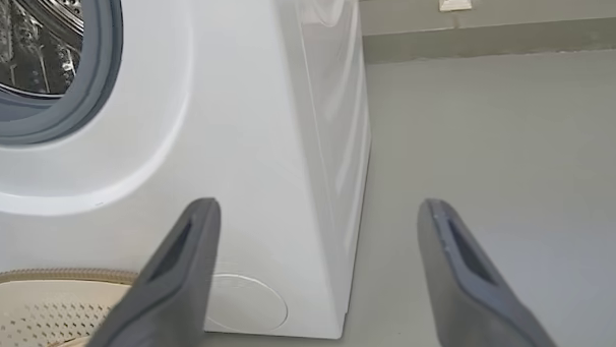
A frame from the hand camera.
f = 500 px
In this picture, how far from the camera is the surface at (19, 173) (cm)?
51.5 cm.
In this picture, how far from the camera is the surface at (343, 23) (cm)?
58.9 cm.
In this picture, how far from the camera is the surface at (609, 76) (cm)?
95.0 cm.
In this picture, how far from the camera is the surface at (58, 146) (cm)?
48.4 cm.
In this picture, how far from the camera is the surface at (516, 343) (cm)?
7.3 cm.
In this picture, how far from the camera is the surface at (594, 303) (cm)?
58.2 cm.
